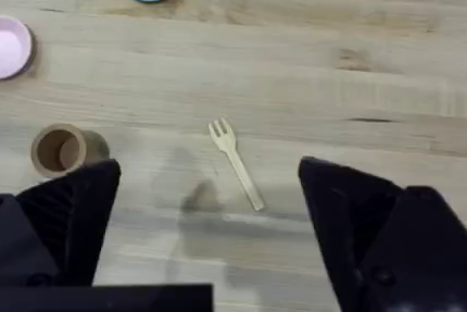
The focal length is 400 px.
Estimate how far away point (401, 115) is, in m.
0.46
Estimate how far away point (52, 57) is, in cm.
48.0
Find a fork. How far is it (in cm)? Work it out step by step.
Position in the image: (224, 138)
Edges: (214, 120), (264, 204)
Span in pixels = √((264 - 214)² + (204 - 120)²) = 98 px
True span ≈ 11.1 cm
Distance = focal length × true span / span in pixels = 400 × 11.1 / 98 = 45.3 cm
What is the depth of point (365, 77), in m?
0.46
